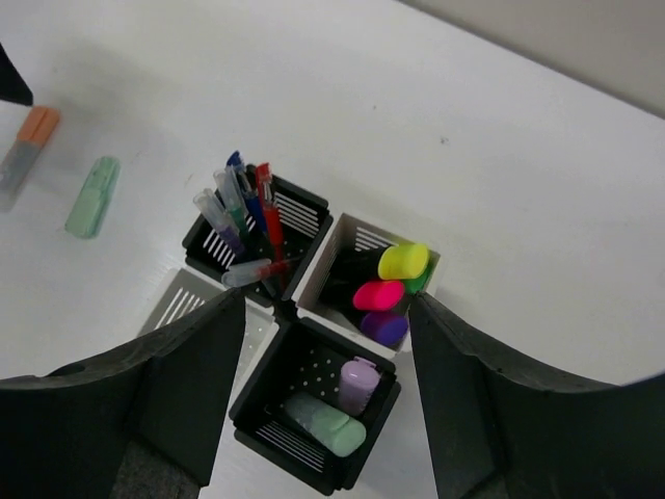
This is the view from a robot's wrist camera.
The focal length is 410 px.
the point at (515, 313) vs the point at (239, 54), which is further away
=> point at (239, 54)
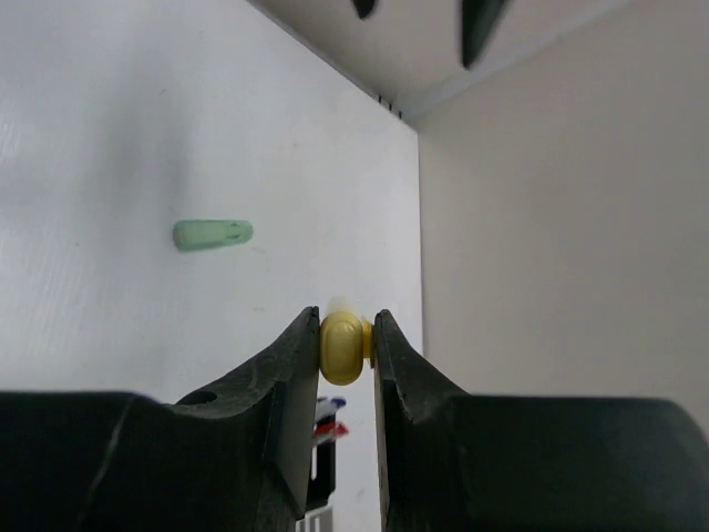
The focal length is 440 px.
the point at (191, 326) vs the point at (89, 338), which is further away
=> point at (191, 326)
